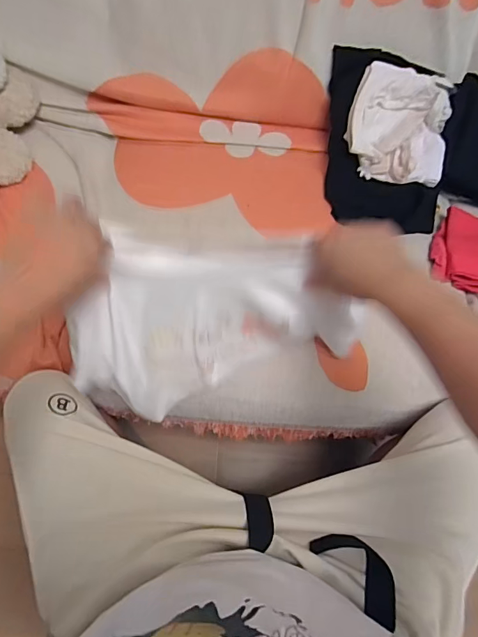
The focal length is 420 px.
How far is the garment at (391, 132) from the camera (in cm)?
68.7
